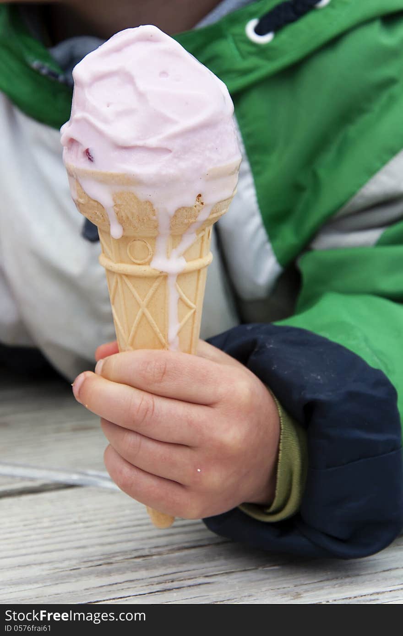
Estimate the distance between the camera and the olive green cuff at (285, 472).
437 mm.
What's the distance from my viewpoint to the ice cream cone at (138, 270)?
394 mm.
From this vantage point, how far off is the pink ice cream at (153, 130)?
373 mm.
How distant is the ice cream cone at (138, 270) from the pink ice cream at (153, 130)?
51 mm.
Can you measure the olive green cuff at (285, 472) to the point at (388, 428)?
43 mm.
